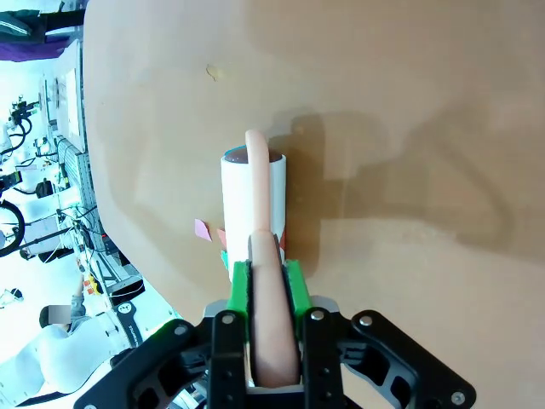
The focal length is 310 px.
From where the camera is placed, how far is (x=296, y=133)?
217mm

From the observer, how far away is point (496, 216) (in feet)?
0.441

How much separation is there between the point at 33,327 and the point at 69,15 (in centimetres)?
377.2

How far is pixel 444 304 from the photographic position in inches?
6.61

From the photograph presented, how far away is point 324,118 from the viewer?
7.78 inches

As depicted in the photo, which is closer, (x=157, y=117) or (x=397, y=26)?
(x=397, y=26)

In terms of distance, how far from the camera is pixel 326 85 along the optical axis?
0.620 feet

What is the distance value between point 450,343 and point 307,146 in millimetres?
167

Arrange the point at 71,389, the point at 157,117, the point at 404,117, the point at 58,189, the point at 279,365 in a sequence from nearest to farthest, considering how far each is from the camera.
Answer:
the point at 279,365, the point at 404,117, the point at 157,117, the point at 71,389, the point at 58,189

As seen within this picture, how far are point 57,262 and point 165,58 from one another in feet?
14.273

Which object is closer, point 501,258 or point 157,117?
point 501,258

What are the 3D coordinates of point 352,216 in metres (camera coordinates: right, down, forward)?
(0.053, 0.004, 0.202)

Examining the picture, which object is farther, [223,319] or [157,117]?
[157,117]

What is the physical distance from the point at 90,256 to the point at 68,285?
2.511 meters

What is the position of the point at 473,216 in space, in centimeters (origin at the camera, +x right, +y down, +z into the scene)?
(10.8, 0.3, 14.4)

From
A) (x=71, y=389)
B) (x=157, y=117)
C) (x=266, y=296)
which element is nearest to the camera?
(x=266, y=296)

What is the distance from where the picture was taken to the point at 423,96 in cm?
14.8

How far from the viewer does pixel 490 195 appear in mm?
135

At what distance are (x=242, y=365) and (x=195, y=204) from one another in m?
0.269

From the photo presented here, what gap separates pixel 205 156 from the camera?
0.304m

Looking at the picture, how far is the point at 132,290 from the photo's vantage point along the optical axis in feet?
6.153

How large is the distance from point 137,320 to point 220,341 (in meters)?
0.693

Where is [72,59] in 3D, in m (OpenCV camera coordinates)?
(-1.050, -0.793, 1.250)
